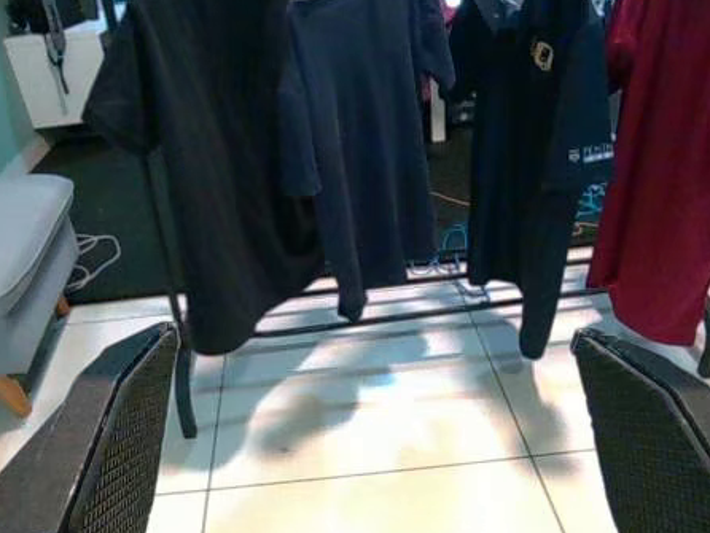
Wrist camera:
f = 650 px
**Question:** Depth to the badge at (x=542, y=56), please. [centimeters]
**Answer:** 88.3

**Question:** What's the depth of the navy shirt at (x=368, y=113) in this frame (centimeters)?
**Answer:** 89.9

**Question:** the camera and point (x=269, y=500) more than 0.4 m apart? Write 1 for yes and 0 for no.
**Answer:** 1

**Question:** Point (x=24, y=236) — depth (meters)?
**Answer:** 1.085

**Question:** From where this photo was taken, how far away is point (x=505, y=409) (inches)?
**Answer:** 43.2

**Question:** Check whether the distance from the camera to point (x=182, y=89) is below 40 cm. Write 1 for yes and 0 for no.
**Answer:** 0

